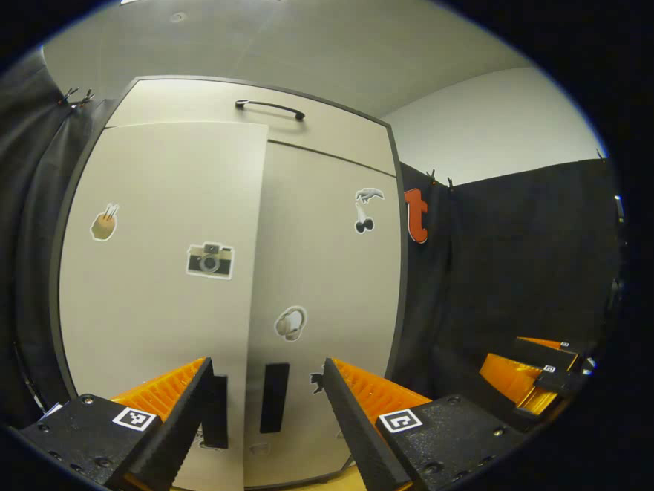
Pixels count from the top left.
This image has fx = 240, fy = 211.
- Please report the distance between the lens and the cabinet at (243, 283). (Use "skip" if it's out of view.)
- approximately 19.1 cm
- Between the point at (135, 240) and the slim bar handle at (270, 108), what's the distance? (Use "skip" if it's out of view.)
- approximately 31.5 cm
